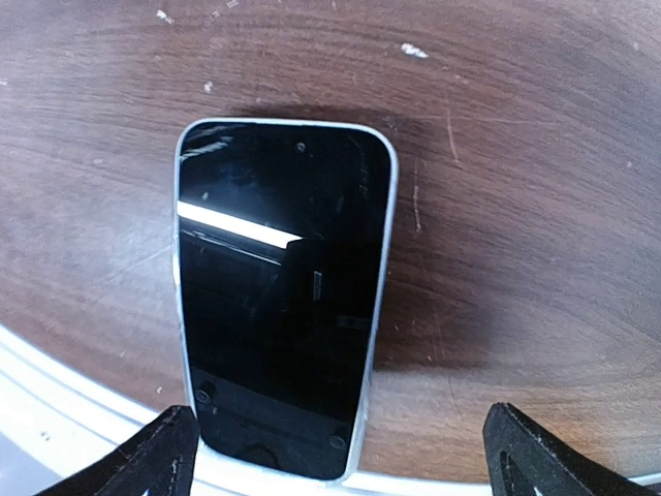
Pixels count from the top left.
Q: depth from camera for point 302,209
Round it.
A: 10 cm.
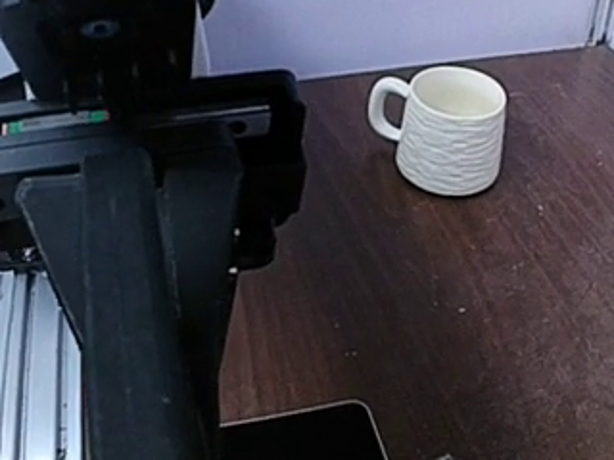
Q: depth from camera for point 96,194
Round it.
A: 14 cm.
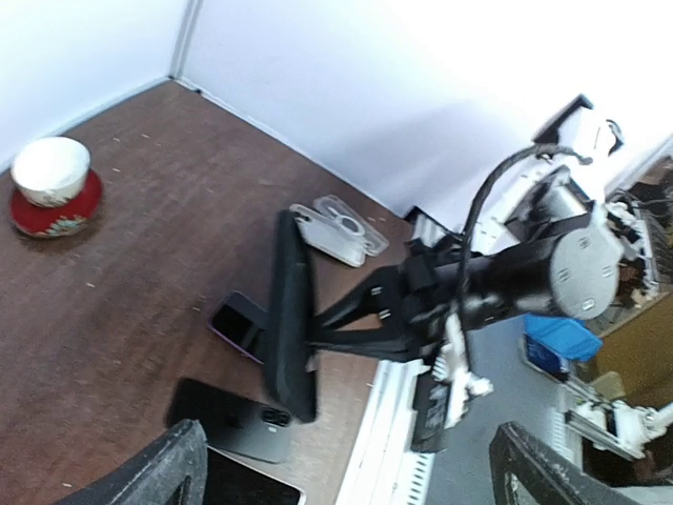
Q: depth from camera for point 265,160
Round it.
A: 69 cm.
